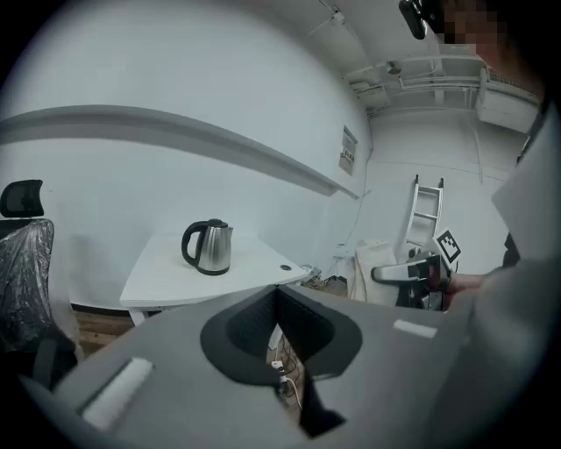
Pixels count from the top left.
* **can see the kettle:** yes
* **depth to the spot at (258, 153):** 91 cm
